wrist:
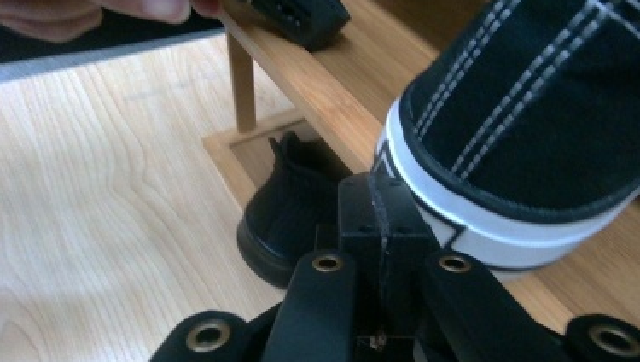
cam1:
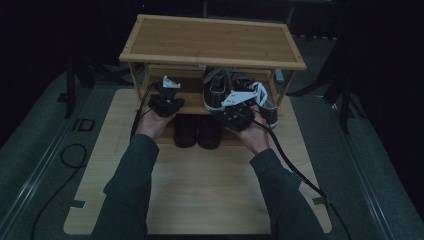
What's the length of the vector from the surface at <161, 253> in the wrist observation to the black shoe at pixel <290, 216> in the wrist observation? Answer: 13.6 cm
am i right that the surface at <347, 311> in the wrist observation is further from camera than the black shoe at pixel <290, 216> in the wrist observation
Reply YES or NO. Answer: NO
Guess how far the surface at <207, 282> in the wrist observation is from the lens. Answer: 29.6 cm
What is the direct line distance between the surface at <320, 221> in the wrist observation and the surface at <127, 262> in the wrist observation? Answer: 17.2 cm
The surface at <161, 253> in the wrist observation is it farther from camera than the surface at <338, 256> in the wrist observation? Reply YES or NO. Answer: YES
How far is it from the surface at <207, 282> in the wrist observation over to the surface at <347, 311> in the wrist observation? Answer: 26.0 cm
